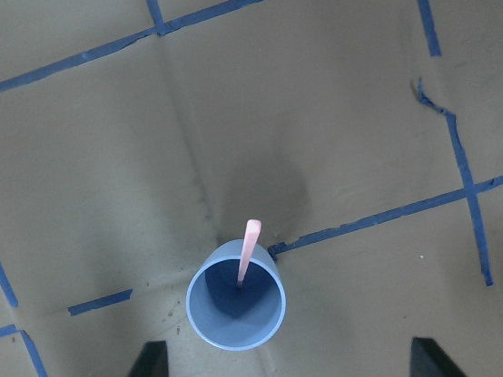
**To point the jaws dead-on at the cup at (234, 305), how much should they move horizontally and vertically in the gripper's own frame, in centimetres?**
The gripper should go 3.3 cm to the left and 6.5 cm down.

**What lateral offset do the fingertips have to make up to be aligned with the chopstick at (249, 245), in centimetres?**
Probably 1.8 cm to the left.

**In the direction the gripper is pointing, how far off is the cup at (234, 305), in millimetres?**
Something like 236 mm.

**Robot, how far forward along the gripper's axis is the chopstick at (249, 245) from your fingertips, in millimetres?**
169 mm in the pointing direction.

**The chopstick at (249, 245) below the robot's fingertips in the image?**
No.

